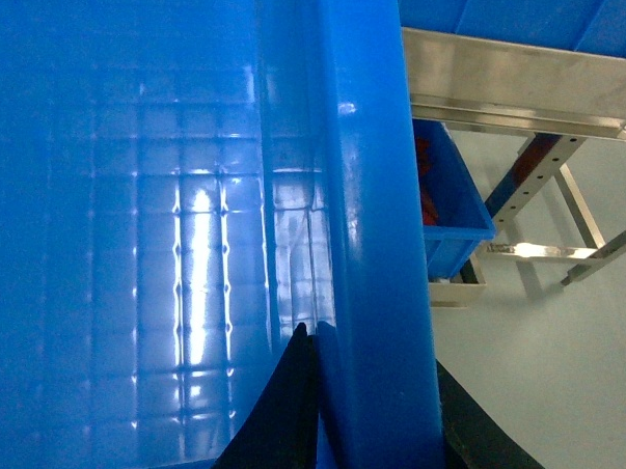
Q: Where in the image can you see the metal rack?
A: (529, 84)
Q: dist pixel (189, 260) to pixel (114, 155)?
A: 6.9cm.
